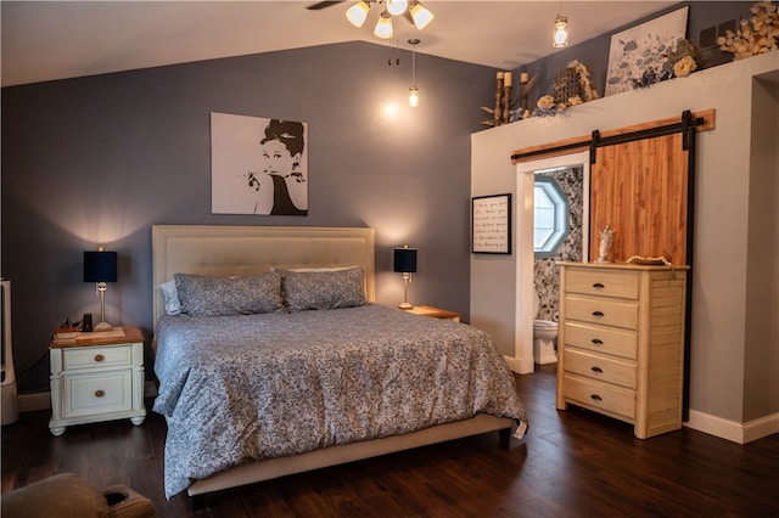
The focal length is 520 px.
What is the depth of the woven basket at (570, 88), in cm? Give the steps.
Edges: (567, 67), (567, 103)
True size ≈ 30.8 cm
Apparent size = 103 − 67 = 36 px
Depth = focal length × true size / apparent size = 520 × 30.8 / 36 = 444.9 cm
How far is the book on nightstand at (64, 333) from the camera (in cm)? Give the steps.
Edges: (54, 334), (78, 332)
True size ≈ 16.8 cm
Apparent size = √((78 − 54)² + (334 − 332)²) = 24 px
Depth = focal length × true size / apparent size = 520 × 16.8 / 24 = 364.0 cm
